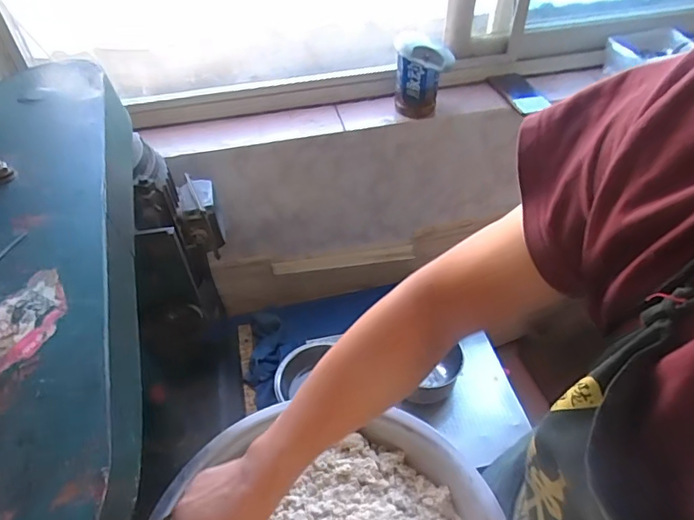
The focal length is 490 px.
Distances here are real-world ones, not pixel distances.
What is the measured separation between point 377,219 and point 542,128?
2.469ft

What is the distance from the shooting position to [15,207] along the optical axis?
1.627ft

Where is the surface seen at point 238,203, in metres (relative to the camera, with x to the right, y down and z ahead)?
(-0.217, -0.113, 0.980)

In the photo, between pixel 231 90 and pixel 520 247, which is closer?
pixel 520 247

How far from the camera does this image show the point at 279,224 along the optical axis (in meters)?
1.043

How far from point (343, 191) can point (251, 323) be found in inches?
14.47

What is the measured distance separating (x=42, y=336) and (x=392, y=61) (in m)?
0.887

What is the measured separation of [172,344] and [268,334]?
0.285 metres

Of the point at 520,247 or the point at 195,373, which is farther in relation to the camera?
the point at 195,373

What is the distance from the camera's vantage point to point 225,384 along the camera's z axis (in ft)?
3.150

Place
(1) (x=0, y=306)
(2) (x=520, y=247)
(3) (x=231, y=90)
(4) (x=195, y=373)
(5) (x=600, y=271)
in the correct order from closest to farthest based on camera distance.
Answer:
(5) (x=600, y=271)
(2) (x=520, y=247)
(1) (x=0, y=306)
(4) (x=195, y=373)
(3) (x=231, y=90)

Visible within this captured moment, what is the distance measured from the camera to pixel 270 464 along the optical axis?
448 millimetres

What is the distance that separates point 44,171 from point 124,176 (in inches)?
6.64

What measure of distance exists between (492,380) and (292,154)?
0.637 meters

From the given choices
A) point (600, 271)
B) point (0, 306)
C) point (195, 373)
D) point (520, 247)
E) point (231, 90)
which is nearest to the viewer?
point (600, 271)

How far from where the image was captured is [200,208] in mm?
784

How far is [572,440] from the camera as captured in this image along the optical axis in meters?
0.309

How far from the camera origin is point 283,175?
3.210 ft

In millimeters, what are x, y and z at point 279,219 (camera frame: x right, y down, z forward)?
(-142, -86, 1034)

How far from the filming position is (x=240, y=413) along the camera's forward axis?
38.78 inches

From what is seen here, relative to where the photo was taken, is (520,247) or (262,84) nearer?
(520,247)

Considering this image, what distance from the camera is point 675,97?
0.869ft

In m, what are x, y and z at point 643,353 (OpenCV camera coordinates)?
(0.167, 0.053, 0.276)
